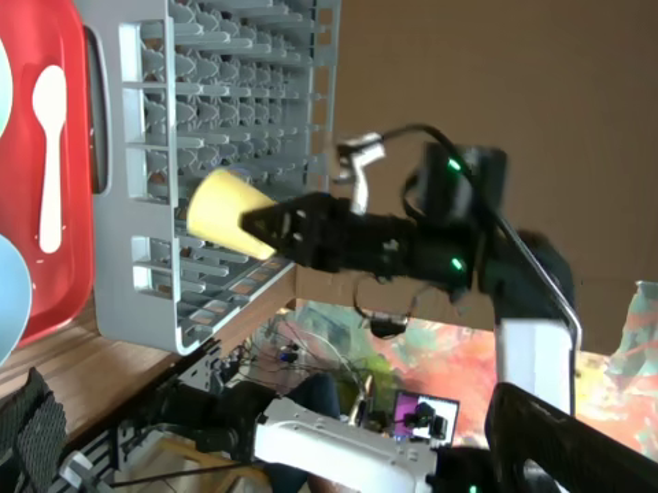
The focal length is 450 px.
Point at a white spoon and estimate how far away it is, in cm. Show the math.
Location: (50, 89)
Edges: (50, 66), (50, 252)
Span in the image = 252 - 66 = 186 px
Real span ≈ 15.7 cm
Depth = focal length · real span / span in the image = 450 · 15.7 / 186 = 38.0 cm
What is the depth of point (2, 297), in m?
0.333
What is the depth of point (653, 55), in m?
0.694
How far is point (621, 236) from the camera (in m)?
0.758
